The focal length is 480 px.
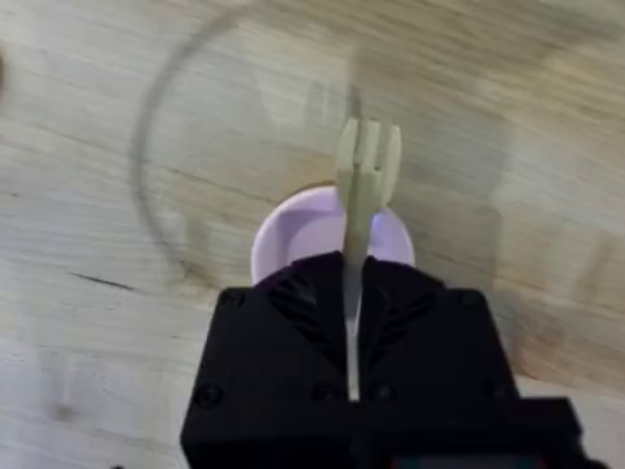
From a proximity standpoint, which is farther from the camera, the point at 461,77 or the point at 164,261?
the point at 164,261

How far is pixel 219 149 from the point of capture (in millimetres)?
227

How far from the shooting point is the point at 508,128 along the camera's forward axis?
0.22 metres

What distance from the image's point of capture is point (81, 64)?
21.7cm

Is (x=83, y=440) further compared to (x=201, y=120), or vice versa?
(x=83, y=440)

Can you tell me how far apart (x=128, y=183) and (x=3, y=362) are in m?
0.12

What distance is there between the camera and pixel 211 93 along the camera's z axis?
219 millimetres

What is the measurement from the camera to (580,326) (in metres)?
0.25

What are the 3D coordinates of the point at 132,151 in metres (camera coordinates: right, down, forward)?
(-0.083, -0.039, 0.228)

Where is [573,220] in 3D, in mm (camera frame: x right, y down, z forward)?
(133, -7, 233)

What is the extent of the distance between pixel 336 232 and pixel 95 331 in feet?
0.45

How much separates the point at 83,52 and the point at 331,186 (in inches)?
4.85

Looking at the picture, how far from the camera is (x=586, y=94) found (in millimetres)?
214

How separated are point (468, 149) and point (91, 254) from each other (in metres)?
0.19

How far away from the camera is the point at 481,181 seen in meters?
0.23

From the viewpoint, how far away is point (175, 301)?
0.824 ft

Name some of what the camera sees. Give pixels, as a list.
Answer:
- wooden fork [363,176]

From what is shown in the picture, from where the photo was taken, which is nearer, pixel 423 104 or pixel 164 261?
pixel 423 104
